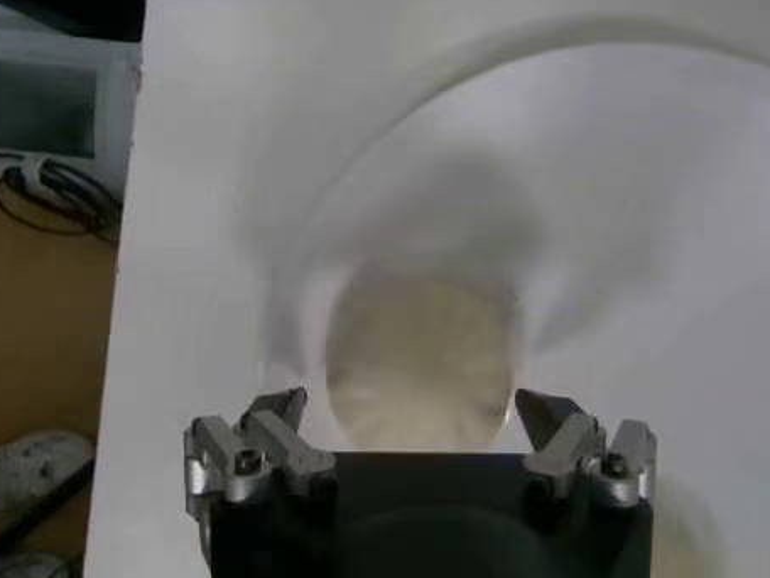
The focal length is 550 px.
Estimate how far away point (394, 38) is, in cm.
26.4
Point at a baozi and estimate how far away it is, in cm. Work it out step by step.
Pixel: (422, 360)
Endpoints: (328, 365), (509, 365)
Apparent size = 509 − 328 = 181 px
Real size ≈ 8.3 cm
Distance from the camera = focal length × real size / apparent size = 550 × 8.3 / 181 = 25.2 cm
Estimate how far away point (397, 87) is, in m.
0.263
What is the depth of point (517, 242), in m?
0.256
